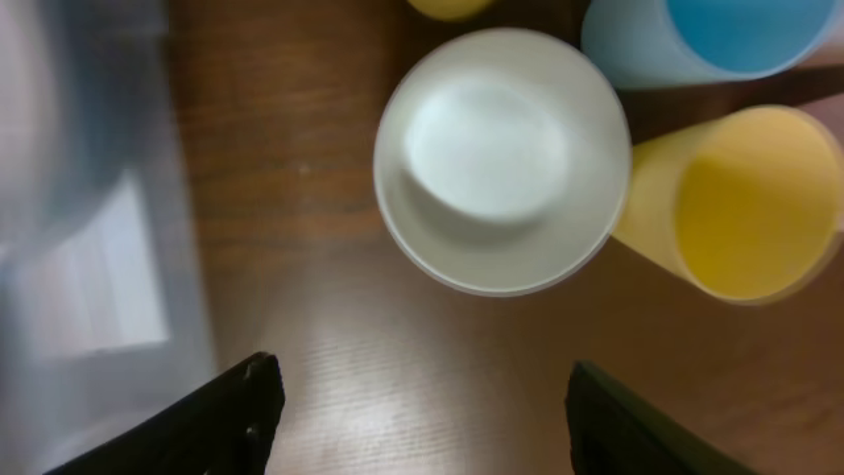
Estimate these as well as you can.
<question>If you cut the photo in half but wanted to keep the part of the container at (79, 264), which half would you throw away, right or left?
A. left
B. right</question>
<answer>B. right</answer>
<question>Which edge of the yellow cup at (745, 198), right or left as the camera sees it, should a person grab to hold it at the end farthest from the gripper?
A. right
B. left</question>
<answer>A. right</answer>
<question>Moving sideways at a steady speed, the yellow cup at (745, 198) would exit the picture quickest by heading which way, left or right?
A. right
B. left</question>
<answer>A. right</answer>
